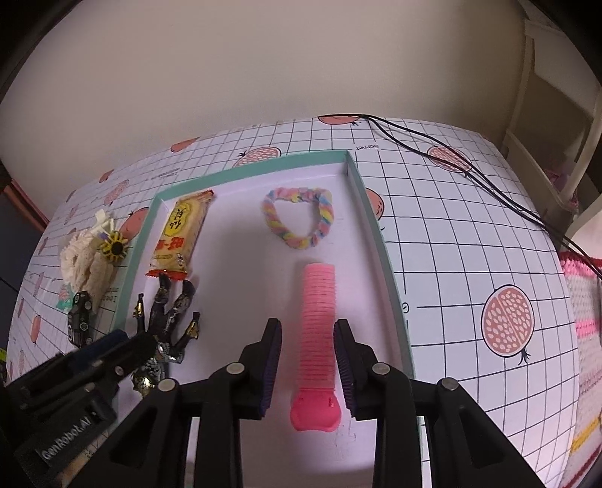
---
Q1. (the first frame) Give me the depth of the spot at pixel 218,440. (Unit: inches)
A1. about 1.8 inches

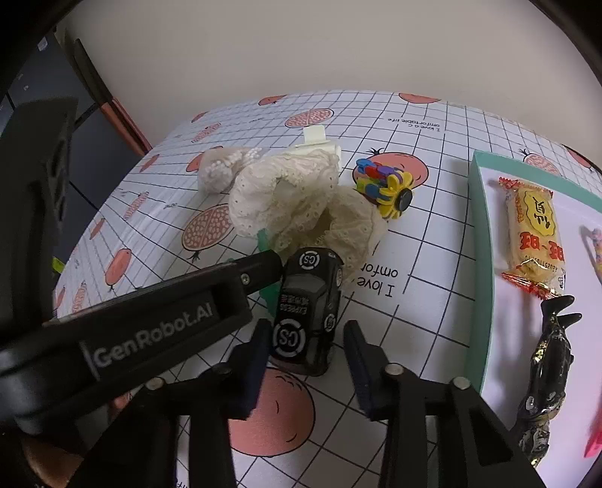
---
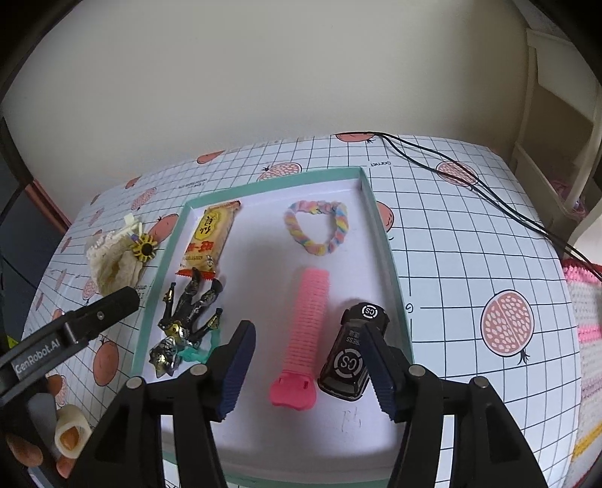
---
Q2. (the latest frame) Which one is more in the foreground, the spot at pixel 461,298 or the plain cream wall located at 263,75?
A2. the spot at pixel 461,298

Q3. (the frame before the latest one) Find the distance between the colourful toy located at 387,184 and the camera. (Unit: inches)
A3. about 5.5 inches

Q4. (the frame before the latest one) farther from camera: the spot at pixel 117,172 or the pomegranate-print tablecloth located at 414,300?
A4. the spot at pixel 117,172

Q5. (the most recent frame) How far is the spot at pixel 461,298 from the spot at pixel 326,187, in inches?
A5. about 7.5 inches

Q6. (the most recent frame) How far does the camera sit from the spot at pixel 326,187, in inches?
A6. about 10.3 inches

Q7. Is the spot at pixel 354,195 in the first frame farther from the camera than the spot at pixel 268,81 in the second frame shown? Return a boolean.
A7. false

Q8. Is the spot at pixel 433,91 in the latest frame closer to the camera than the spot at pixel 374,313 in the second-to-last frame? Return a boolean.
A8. false

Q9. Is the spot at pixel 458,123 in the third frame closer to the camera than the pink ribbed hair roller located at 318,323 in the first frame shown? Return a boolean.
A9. false

